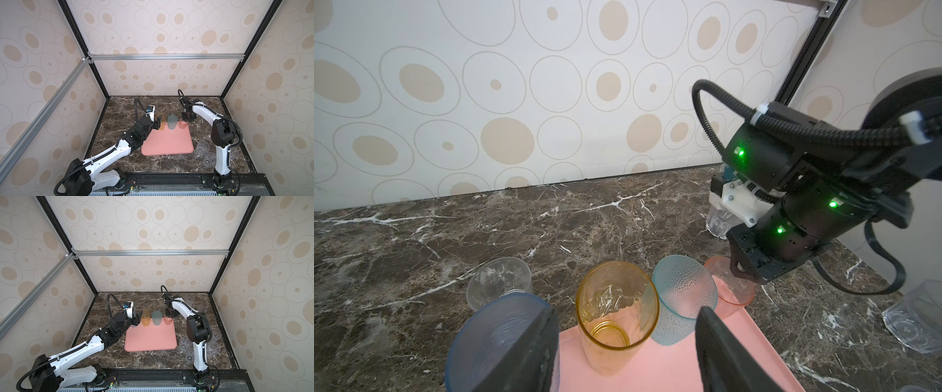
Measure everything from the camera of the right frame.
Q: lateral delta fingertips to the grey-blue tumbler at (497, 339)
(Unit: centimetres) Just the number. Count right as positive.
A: -11.6
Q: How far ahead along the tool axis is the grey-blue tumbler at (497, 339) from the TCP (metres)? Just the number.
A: 0.066
